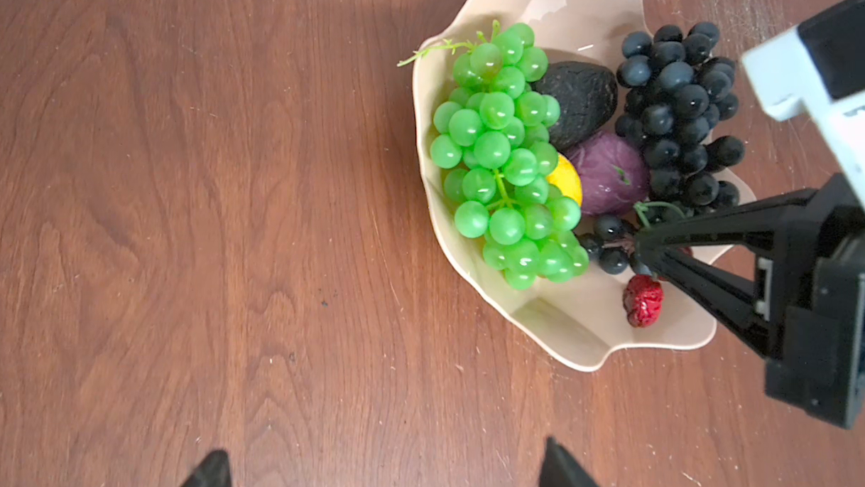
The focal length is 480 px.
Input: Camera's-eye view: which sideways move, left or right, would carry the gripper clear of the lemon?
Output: Left
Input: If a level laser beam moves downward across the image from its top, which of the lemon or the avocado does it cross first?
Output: The avocado
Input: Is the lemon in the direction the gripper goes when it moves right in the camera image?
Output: Yes
